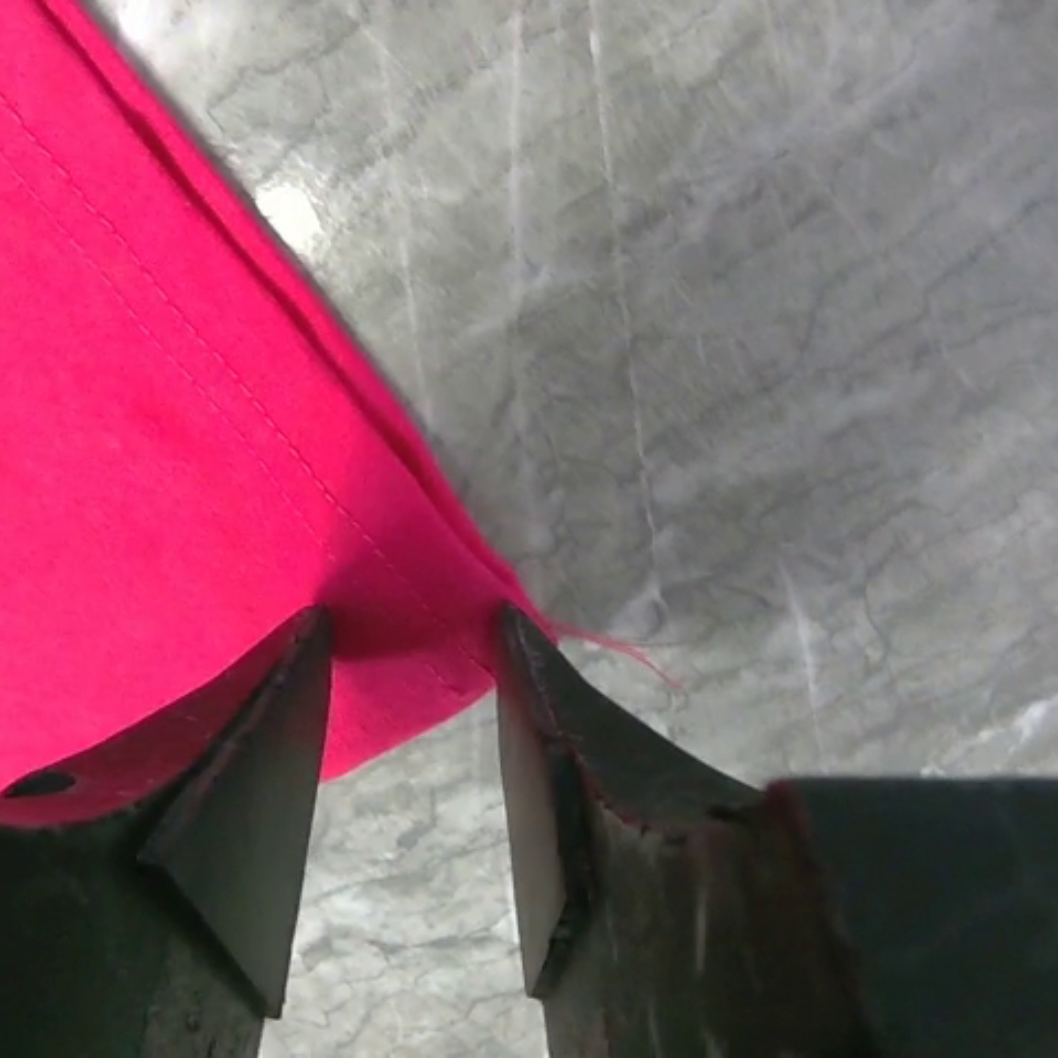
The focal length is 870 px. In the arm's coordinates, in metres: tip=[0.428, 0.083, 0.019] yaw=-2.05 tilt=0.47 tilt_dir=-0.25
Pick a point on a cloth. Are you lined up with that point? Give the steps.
Cloth: at (54, 435)
Going straight down, the gripper lands at: (412, 625)
Offset right in the image: about -0.059 m
Offset up in the image: about 0.034 m
Image right, in the arm's axes = (cos(yaw), sin(yaw)) = (cos(-2.05), sin(-2.05)) = (-0.461, -0.887)
Image up, in the arm's axes = (-sin(yaw), cos(yaw)) = (0.887, -0.461)
Move = offset right * image right + offset up * image up = -0.059 * (-0.461, -0.887) + 0.034 * (0.887, -0.461) = (0.057, 0.037) m
New position = tip + move = (0.428, 0.083) + (0.057, 0.037) = (0.485, 0.120) m
Distance to move = sqrt(0.057^2 + 0.037^2) = 0.068 m
Lined up (within 0.02 m)? 0.068 >= 0.02, so no
